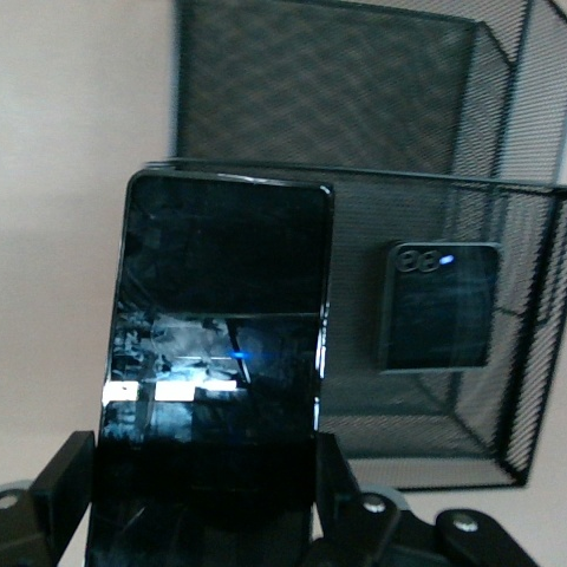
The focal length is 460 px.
the squarish black folded phone at (440, 304) width estimate (centimetres):
7.3
measured depth of the long black phone at (217, 390) (centimetres):
15.6
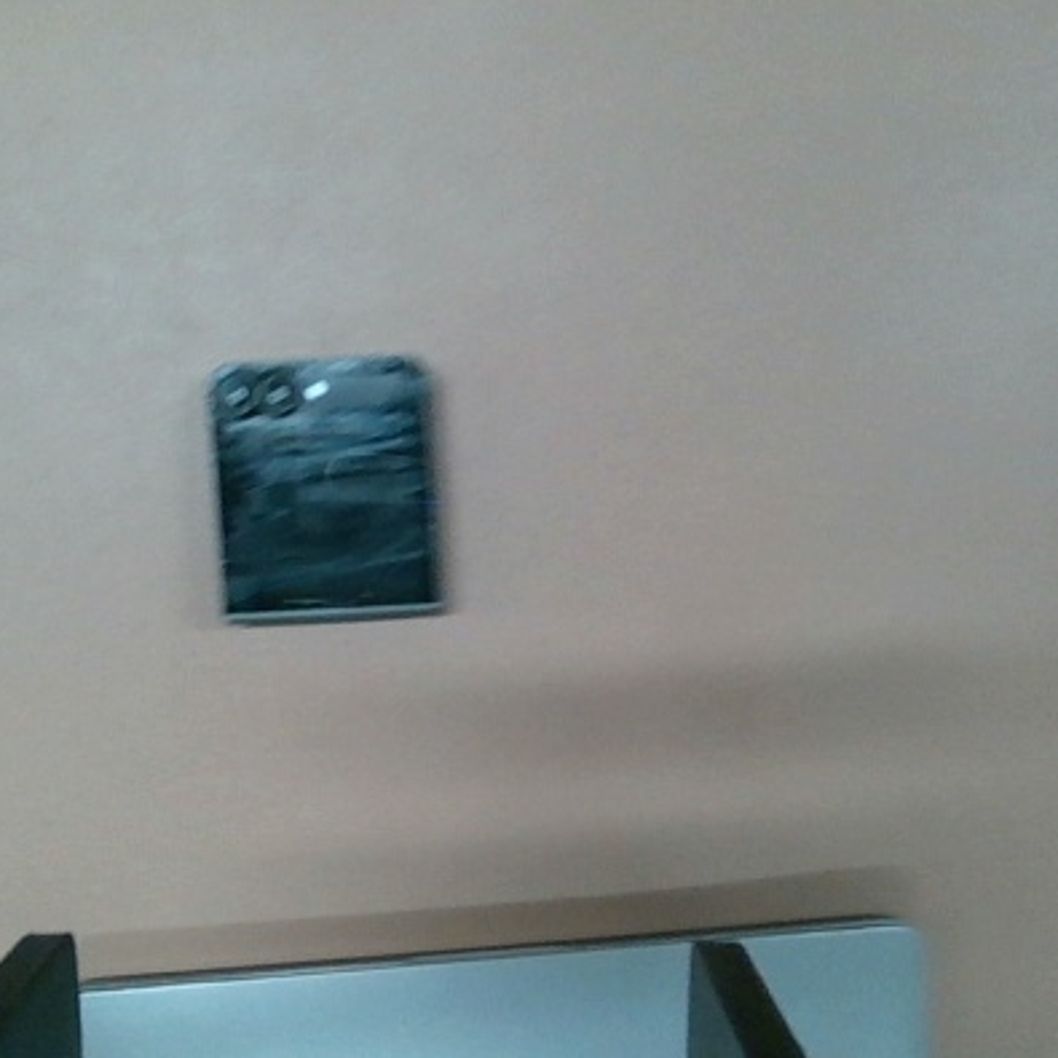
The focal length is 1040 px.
measured depth of the squarish black folded phone (centimetres):
34.9
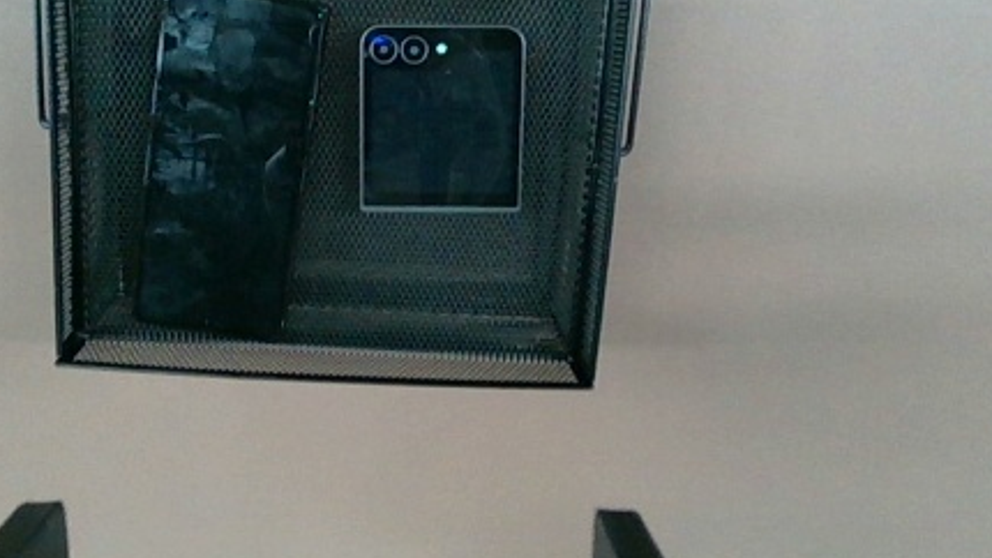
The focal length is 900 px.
measured depth of the long black slab phone at (224, 157) (centimetres):
39.5
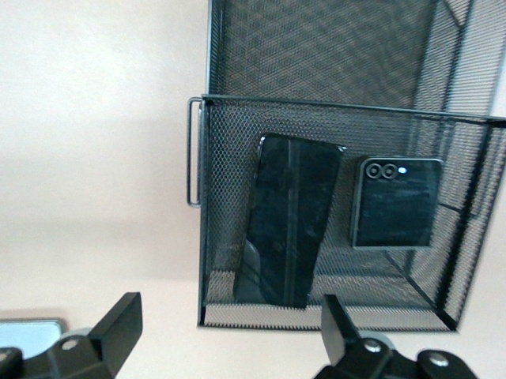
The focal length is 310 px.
measured depth of the squarish black folded phone at (394, 204) (centimetres):
26.0
